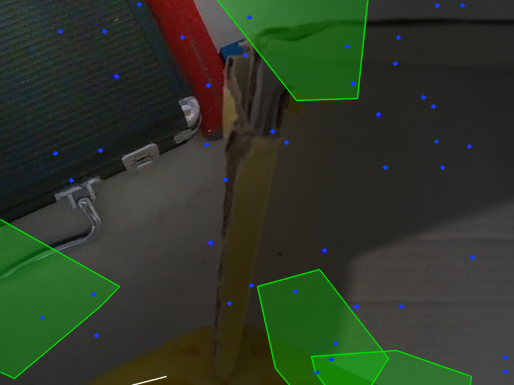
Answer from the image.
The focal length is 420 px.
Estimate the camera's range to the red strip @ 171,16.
0.320 meters.
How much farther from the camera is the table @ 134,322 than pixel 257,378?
0.238 meters.
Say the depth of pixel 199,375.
0.070 meters.
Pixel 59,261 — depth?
0.307 meters.
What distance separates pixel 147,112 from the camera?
0.274 meters.
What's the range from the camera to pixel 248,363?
0.073 meters.
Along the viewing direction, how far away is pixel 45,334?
0.295 meters.
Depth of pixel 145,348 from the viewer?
0.306 meters.
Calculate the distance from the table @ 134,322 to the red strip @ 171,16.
0.239 meters.
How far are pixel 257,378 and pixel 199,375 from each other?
0.010 meters.
